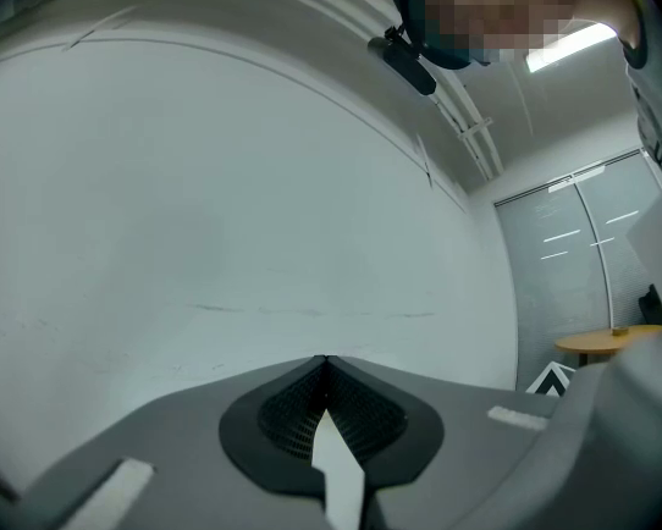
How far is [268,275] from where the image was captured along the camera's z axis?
447 millimetres

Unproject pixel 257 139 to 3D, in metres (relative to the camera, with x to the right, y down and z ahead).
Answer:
(-0.232, -0.405, 0.503)

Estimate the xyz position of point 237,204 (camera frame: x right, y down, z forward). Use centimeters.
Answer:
(-24.1, -15.9, 43.5)

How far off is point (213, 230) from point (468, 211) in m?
2.44

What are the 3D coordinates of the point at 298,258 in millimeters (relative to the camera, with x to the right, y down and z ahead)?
(-90, -19, 507)

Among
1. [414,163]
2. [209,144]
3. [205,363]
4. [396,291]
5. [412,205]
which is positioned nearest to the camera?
[205,363]

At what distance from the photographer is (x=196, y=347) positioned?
1.033ft

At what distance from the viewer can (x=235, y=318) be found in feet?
1.24

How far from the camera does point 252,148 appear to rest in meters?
0.49

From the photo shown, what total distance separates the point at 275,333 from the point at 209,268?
22.2 centimetres

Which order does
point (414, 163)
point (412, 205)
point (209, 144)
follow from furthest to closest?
point (414, 163), point (412, 205), point (209, 144)

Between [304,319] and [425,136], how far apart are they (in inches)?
90.41

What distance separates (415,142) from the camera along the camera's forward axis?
4.733 ft

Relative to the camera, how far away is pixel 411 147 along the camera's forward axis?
1.33 metres

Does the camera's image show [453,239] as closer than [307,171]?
No

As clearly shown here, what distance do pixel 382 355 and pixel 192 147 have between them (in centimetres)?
89.1

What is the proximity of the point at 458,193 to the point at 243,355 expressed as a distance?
2.42 metres

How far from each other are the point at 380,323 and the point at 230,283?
506 mm

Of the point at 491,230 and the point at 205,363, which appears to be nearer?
the point at 205,363

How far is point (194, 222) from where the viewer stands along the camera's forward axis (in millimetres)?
365

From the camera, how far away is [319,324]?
0.50 meters

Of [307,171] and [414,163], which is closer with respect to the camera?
[307,171]

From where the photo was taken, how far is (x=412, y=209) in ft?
3.16
